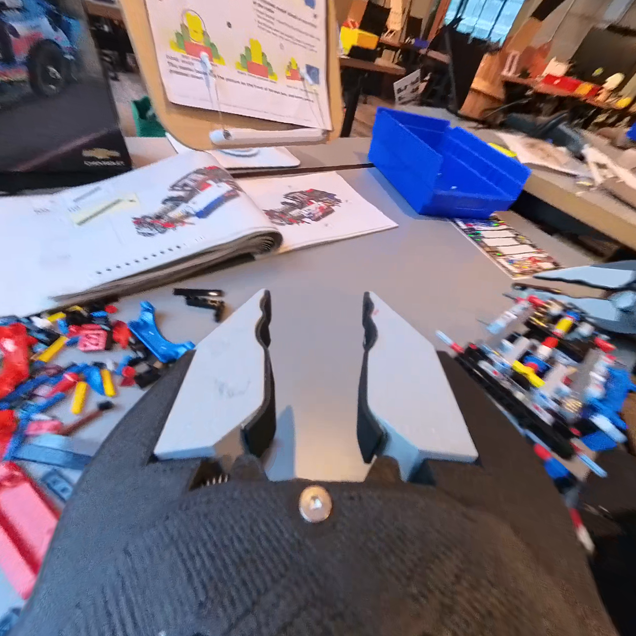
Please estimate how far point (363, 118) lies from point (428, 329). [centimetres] 384.0 cm
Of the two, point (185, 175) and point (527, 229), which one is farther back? Point (527, 229)
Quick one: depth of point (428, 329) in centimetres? 32.0 cm
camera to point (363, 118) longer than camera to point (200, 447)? Yes
